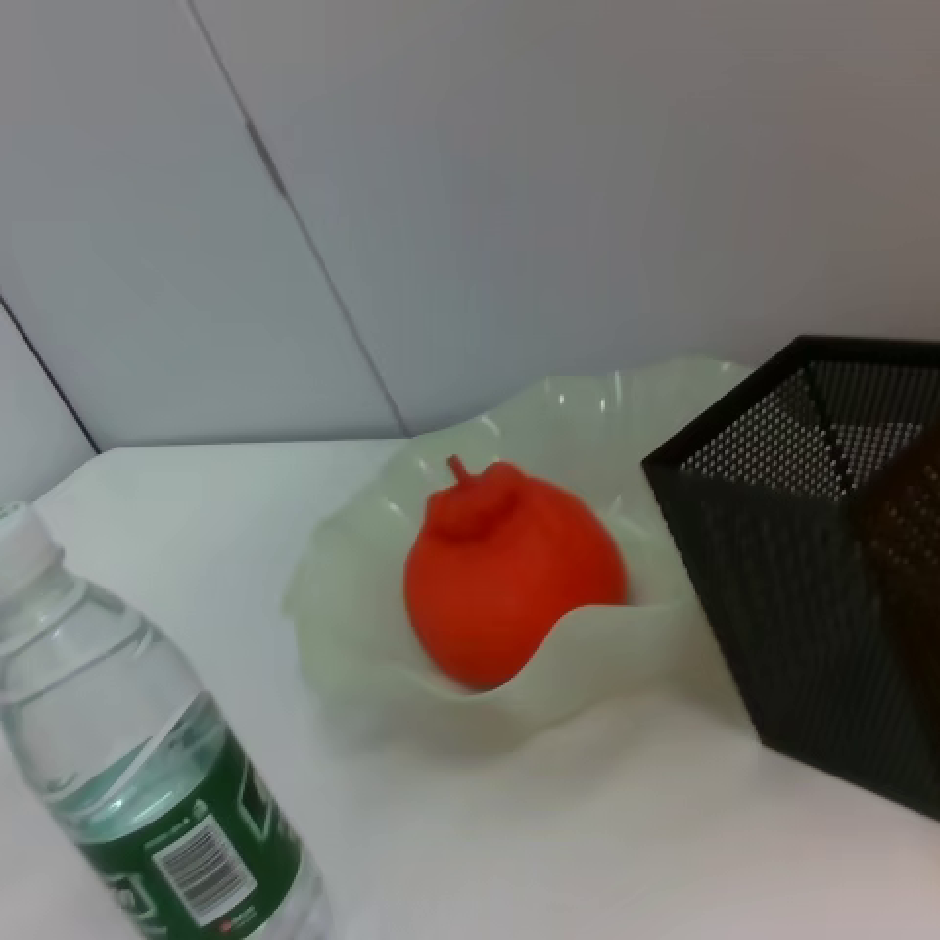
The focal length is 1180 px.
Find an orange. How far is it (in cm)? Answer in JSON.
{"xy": [512, 568], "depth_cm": 45.3}
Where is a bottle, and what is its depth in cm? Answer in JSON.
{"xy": [140, 786], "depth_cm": 35.1}
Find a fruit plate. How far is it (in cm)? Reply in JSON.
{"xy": [345, 649], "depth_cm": 47.8}
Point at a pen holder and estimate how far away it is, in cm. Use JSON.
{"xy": [835, 568], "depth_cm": 29.9}
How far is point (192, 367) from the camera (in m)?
0.88
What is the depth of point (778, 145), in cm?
49.8
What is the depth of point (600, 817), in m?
0.39
